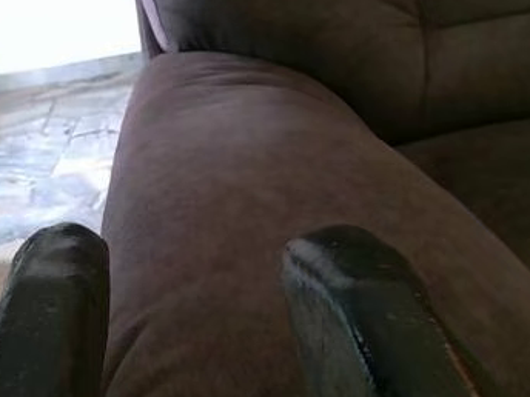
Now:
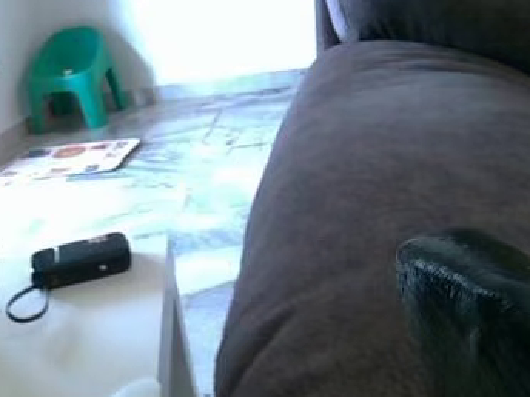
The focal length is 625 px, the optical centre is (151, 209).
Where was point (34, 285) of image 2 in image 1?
out of view
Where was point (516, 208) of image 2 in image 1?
[297, 222]
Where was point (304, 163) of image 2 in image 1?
[143, 188]
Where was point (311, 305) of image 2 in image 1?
[160, 315]
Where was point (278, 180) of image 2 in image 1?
[123, 203]
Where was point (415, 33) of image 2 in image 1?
[224, 46]
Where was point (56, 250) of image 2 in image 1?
out of view
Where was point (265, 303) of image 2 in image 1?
[125, 316]
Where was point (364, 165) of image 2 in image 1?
[189, 190]
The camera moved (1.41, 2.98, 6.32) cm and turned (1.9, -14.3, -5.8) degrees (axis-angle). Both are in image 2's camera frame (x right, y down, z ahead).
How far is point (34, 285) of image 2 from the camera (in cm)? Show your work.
In image 1: out of view, so can't triangulate
Estimated depth ≈ 75.9 cm
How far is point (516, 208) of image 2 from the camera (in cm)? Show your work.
In image 1: (297, 222)
Lens distortion: small
With the camera's turn undone = (297, 222) rotated by (-1.9, 14.3, 5.8) degrees = (472, 270)
Shift in y = 270 - 208 = 62 px
Pixels from centre = 270 - 209 = 61 px
Depth = (focal length · move down - pixels from centre · move ahead) / shift = (625 · 2.98 - 61 · 6.32) / 62 = (1862.5 - 385.52) / 62 = 1476.98 / 62 = 23.8 cm
